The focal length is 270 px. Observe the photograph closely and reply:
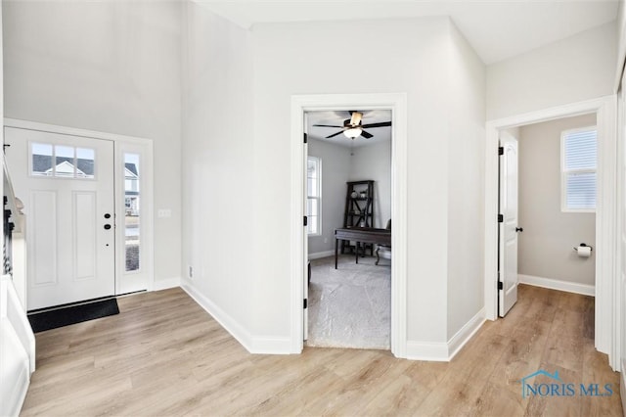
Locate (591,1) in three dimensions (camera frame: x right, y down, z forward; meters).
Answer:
(1.99, -1.48, 1.93)

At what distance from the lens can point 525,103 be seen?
252cm

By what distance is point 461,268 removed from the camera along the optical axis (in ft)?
7.56

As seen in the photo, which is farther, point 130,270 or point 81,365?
point 130,270

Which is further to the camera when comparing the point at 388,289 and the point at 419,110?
the point at 388,289

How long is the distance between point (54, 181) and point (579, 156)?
6431 millimetres

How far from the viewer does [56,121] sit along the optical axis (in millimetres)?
3051

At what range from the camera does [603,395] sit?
168 centimetres

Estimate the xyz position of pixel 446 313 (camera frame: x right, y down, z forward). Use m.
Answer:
(1.03, 0.81, 2.07)

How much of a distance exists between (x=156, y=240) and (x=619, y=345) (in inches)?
184

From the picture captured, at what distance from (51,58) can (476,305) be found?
5231 mm

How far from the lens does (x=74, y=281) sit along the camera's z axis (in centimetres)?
318

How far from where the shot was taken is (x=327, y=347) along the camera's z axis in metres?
2.24

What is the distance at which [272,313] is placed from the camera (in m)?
2.18

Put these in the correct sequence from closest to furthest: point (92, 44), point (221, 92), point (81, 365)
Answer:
point (81, 365)
point (221, 92)
point (92, 44)

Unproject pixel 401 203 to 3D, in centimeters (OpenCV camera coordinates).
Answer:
(68, -4, 207)

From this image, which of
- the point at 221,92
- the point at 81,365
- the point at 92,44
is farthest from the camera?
the point at 92,44

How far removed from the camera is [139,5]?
351cm

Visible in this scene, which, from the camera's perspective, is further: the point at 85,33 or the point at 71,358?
the point at 85,33

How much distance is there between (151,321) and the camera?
9.02ft

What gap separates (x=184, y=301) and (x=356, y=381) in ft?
7.82

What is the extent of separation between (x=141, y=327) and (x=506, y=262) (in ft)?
12.4

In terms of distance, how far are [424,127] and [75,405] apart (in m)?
2.93
